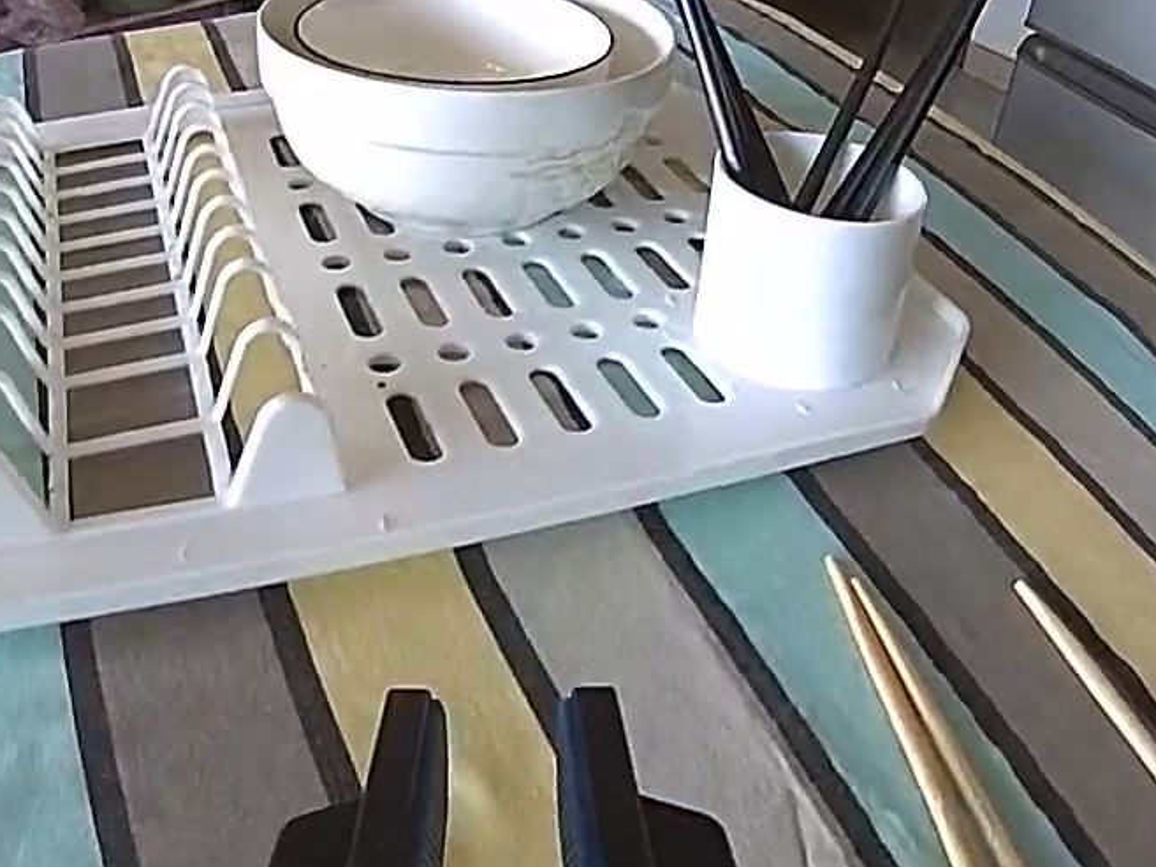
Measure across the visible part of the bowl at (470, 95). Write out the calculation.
Physical span ≈ 13.5 cm
Edges: (268, 94), (662, 94)
Apparent span = 662 - 268 = 394 px
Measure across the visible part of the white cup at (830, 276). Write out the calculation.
Physical span ≈ 6.4 cm
Edges: (703, 258), (907, 288)
Apparent span = sqrt((907 - 703)^2 + (288 - 258)^2) = 206 px
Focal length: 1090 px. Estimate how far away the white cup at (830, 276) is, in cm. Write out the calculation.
Depth = focal length * physical span / apparent span = 1090 * 6.4 / 206 = 33.9 cm
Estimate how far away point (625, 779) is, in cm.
9.9
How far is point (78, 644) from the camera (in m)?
0.247
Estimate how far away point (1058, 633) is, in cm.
27.3
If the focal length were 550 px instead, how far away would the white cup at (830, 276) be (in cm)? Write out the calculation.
Depth = focal length * physical span / apparent span = 550 * 6.4 / 206 = 17.1 cm
